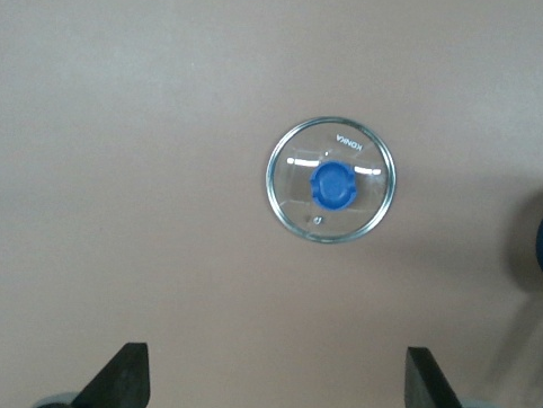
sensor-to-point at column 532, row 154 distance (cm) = 56.7
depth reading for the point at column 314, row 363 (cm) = 64.4
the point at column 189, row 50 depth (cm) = 57.3
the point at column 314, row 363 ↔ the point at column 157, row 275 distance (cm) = 26.4
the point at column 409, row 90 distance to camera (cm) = 56.4
